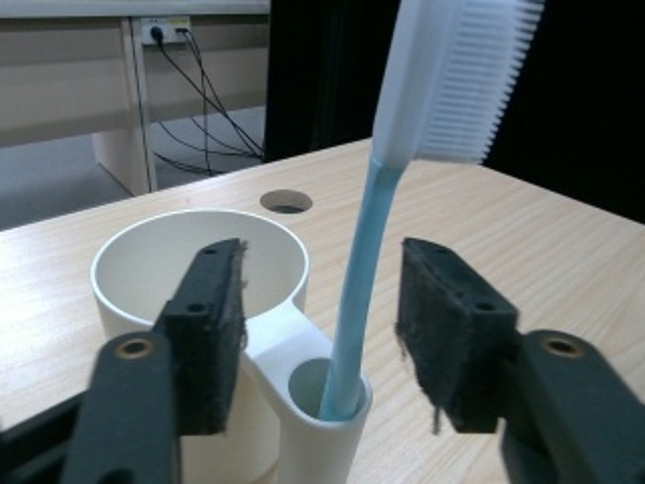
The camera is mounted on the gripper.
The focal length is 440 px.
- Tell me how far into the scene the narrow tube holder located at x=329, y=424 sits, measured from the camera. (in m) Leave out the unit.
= 0.101
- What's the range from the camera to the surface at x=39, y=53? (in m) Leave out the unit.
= 1.203
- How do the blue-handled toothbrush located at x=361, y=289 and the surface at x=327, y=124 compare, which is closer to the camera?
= blue-handled toothbrush located at x=361, y=289
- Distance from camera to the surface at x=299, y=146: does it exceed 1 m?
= yes
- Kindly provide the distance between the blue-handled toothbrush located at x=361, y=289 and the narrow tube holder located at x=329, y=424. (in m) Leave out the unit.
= 0.040
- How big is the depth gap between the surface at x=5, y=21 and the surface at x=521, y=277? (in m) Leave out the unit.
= 0.773
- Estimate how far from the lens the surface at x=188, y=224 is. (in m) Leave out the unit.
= 0.181
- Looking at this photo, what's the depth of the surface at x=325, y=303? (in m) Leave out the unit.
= 0.290
